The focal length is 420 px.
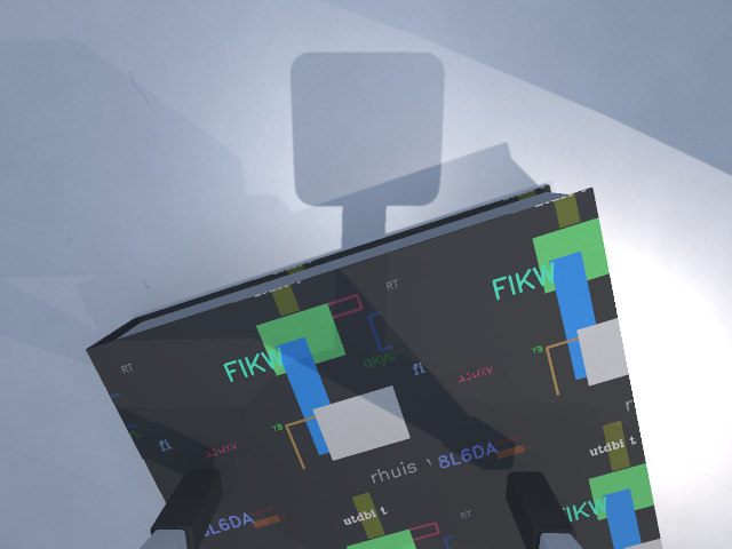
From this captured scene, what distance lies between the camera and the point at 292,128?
0.136 metres

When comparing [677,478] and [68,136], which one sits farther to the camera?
[677,478]

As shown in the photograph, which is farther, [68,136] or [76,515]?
[76,515]

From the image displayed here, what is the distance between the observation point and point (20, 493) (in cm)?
16.7

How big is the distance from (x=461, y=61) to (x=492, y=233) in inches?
2.27

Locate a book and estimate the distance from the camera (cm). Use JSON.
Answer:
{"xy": [400, 389], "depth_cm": 12.8}

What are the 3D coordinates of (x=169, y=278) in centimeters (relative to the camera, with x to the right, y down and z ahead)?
(-6.8, 0.1, 14.7)

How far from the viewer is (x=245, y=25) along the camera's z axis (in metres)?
0.129

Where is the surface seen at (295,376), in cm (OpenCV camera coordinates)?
(-2.1, 3.0, 12.6)

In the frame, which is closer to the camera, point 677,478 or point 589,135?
point 589,135

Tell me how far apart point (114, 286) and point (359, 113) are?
0.103 metres

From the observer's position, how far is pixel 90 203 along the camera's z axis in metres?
0.141

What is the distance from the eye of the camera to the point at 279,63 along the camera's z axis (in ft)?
0.432

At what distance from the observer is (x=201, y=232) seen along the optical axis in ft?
0.472

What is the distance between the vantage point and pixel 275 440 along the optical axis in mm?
131

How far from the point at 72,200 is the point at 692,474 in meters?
0.251

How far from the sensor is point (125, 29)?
0.129 m

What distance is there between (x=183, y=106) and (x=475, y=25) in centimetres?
9.4
